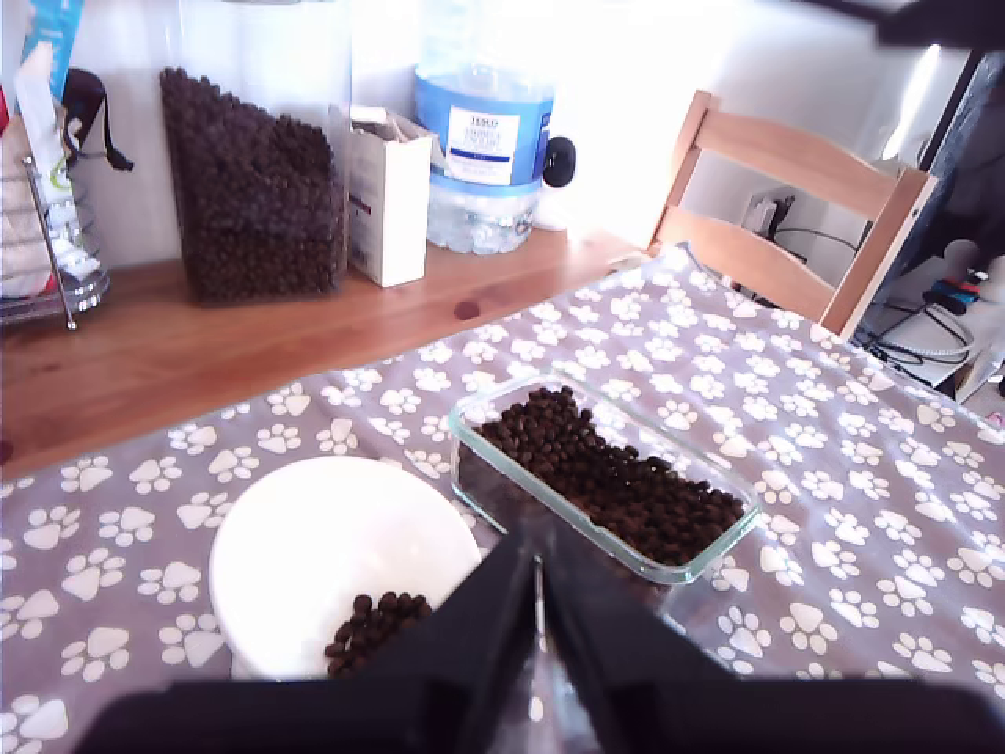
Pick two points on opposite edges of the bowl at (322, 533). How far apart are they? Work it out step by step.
Actual size ≈ 12.6 cm
Edges: (220, 622), (434, 489)
Size in the image = √((434 - 220)² + (622 - 489)²) = 252 px
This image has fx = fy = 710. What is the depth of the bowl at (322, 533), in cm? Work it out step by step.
Distance from the camera = focal length · actual size / size in the image = 710 · 12.6 / 252 = 35.5 cm
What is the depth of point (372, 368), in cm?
60.0
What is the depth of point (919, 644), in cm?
43.7
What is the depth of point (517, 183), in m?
0.77
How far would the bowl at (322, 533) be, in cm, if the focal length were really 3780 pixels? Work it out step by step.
Distance from the camera = focal length · actual size / size in the image = 3780 · 12.6 / 252 = 189.0 cm
